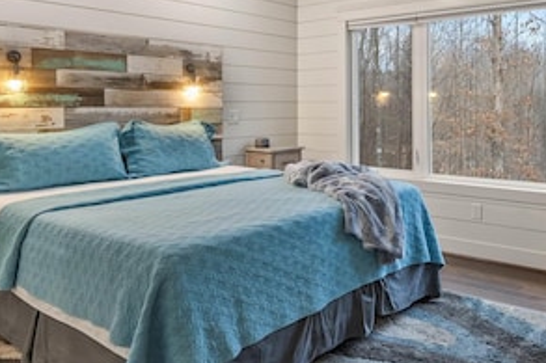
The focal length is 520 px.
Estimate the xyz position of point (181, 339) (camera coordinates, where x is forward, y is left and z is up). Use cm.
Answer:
(201, 30, -54)

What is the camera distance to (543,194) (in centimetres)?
367

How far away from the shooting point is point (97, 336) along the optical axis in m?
2.27

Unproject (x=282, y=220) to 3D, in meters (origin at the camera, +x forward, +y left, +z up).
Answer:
(2.42, -0.06, -0.16)

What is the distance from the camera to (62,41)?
370 centimetres

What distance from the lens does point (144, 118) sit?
418 cm

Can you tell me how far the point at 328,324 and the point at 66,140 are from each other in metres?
2.01

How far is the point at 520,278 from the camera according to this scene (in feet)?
12.0

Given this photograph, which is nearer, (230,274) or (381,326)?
(230,274)

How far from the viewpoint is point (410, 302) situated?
3.20 meters

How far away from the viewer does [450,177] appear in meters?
4.38

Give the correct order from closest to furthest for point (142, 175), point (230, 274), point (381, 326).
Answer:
1. point (230, 274)
2. point (381, 326)
3. point (142, 175)

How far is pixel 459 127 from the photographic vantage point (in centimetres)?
427

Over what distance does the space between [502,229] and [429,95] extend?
4.26 ft

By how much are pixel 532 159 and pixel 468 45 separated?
1084mm

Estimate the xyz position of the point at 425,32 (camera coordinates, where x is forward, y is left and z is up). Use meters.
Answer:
(4.34, -1.36, 1.32)

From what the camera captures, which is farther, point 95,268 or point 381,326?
point 381,326

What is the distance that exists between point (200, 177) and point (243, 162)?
4.40 feet

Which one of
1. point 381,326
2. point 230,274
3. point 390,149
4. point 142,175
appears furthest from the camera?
point 390,149

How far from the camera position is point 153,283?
1.99 m

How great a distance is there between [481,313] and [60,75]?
10.3 ft

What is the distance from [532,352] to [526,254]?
55.9 inches

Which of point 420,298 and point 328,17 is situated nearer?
point 420,298
